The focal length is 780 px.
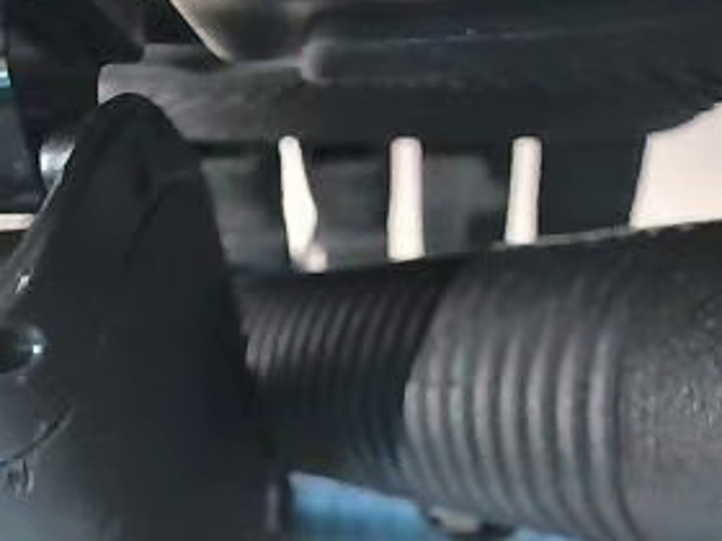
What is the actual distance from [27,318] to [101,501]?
0.67 inches

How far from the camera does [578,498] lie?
7.4cm

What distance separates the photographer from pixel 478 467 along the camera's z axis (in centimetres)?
7.8

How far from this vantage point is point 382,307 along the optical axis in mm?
86

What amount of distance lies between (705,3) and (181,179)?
43 millimetres

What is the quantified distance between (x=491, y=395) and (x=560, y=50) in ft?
0.10

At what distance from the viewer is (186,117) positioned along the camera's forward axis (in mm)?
86

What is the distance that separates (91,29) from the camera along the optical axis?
6.4 cm

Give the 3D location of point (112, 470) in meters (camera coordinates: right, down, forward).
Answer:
(-0.020, 0.016, 0.061)

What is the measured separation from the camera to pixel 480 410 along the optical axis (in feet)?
0.25

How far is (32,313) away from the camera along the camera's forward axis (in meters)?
0.05

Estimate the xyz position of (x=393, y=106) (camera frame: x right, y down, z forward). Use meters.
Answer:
(0.003, -0.016, 0.084)

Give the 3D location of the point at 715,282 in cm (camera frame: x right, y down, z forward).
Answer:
(3.1, 0.1, 6.8)

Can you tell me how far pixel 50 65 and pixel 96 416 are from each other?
0.03m

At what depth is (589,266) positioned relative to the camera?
77mm

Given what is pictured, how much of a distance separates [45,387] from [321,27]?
0.03m

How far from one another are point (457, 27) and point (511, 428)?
0.04 metres

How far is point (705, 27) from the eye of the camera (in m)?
0.06
